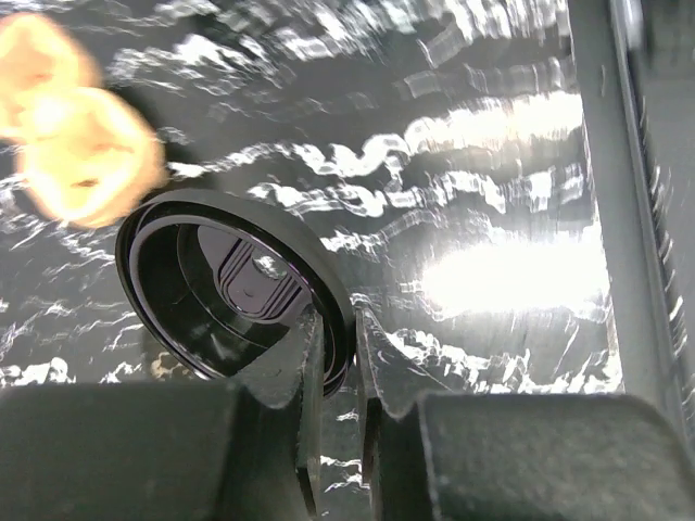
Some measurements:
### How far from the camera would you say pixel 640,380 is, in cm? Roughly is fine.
32 centimeters from the camera.

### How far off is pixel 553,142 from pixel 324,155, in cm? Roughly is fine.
My estimate is 20 centimeters.

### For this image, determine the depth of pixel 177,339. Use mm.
About 164 millimeters from the camera.

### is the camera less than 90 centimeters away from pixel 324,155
yes

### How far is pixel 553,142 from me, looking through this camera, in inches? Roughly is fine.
The depth is 14 inches.

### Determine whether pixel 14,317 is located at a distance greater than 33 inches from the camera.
no

